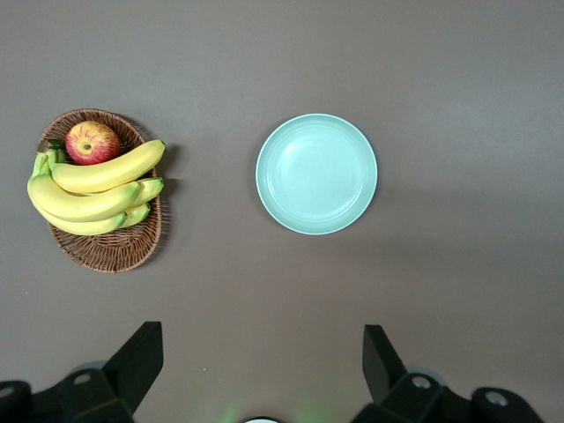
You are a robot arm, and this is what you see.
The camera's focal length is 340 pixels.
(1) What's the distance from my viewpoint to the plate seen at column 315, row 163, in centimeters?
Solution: Approx. 57.5 cm
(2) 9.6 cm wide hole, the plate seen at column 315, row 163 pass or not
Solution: Nope
